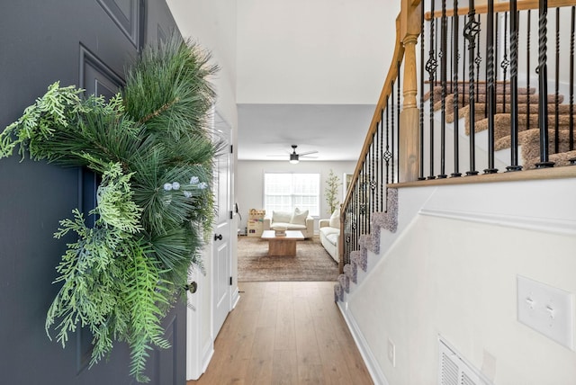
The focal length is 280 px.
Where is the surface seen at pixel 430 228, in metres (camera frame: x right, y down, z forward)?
(0.67, 0.17, 1.30)

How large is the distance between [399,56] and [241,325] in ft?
8.77

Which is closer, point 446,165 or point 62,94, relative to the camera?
point 62,94

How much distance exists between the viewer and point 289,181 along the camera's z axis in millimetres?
9109

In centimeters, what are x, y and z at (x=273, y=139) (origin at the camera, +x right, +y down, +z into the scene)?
(-30, -106, 557)

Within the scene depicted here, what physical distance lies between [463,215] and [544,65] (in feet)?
1.73

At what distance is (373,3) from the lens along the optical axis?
327 centimetres

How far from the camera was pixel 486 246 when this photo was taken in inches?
37.1

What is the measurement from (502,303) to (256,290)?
3211 mm

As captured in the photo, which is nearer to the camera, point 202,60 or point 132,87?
point 132,87

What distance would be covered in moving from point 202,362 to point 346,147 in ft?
17.3

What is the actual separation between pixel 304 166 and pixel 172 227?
853 cm

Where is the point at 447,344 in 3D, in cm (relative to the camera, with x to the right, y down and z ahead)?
(66, 63, 115)

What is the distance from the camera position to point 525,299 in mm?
780

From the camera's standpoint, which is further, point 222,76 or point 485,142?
point 222,76

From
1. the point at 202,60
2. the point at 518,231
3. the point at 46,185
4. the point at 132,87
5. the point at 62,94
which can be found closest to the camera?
the point at 62,94

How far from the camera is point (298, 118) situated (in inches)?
157

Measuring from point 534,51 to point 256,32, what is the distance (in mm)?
3279

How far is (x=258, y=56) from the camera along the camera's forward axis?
3.34 metres

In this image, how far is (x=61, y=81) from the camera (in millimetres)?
476

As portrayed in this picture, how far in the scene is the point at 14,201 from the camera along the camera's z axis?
396 mm

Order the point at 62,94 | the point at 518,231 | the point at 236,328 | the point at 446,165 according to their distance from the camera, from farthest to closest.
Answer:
the point at 236,328 → the point at 446,165 → the point at 518,231 → the point at 62,94

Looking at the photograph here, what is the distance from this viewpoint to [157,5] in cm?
89
